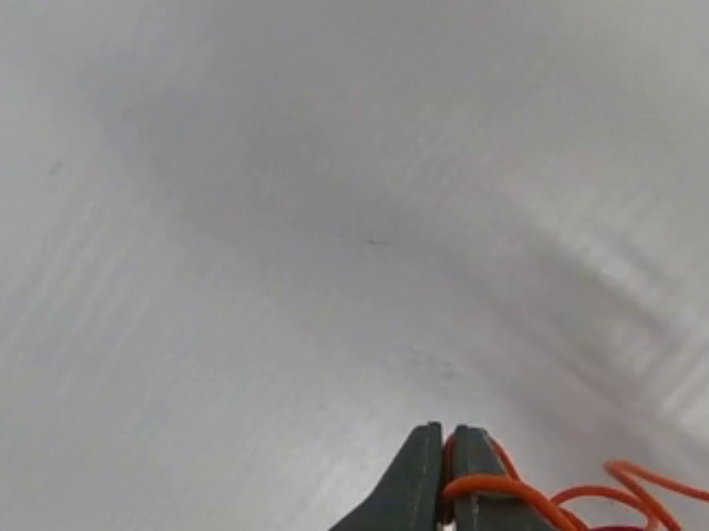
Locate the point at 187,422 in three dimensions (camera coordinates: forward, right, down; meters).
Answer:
(0.198, -0.040, 0.037)

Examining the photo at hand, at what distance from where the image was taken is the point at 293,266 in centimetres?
18.8

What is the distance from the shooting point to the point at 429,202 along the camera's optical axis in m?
0.183

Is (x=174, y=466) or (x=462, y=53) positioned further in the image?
(x=174, y=466)

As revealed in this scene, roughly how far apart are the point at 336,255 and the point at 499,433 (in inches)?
2.21

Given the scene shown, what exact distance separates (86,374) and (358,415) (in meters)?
0.063

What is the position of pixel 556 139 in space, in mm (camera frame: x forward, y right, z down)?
(178, 42, -26)

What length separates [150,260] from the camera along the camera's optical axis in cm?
19.0

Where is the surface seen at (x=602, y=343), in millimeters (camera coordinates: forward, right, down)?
(187, 55, 18)

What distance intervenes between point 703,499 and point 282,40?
14.3 cm

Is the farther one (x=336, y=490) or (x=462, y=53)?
(x=336, y=490)

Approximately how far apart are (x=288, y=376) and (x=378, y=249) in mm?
36

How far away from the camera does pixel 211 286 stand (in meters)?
0.191

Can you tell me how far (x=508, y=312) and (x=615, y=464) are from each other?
0.046m

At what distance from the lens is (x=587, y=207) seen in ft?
0.591

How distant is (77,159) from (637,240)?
0.397 feet

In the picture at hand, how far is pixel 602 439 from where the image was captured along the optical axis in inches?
7.55

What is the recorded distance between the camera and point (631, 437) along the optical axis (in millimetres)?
191

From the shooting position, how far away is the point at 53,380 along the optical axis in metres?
0.198

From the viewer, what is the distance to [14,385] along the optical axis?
0.199 m
